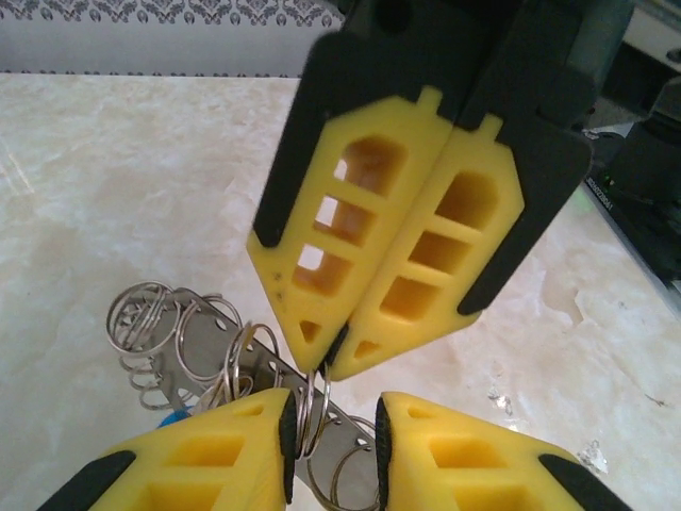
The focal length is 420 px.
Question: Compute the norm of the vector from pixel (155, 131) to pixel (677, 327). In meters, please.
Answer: Approximately 0.470 meters.

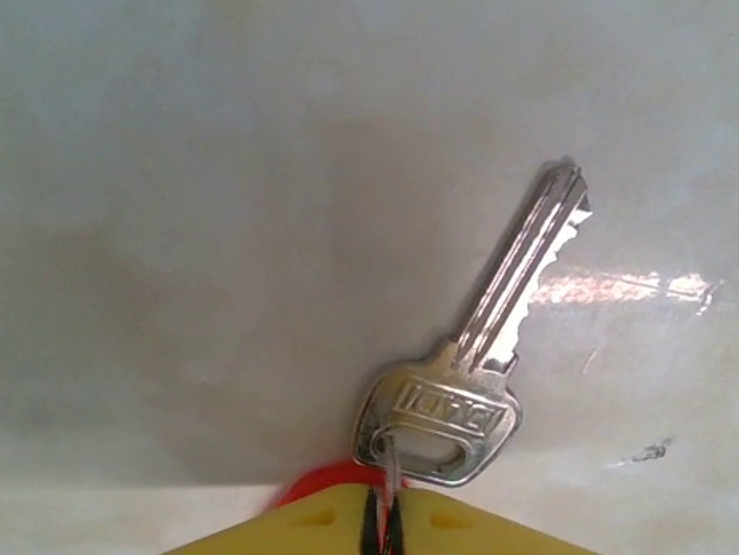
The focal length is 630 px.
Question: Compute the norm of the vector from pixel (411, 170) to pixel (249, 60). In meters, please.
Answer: Approximately 0.023 meters.

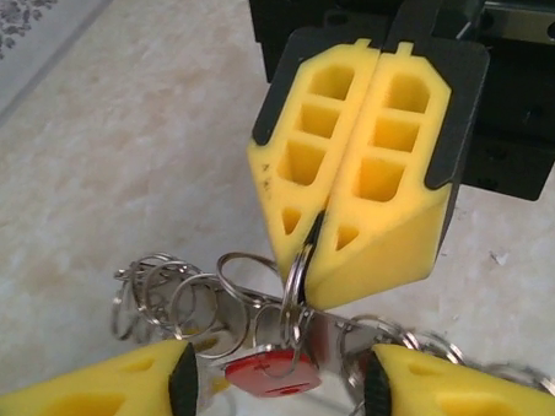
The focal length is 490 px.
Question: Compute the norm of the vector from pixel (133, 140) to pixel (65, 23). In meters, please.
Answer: Approximately 0.292 meters.

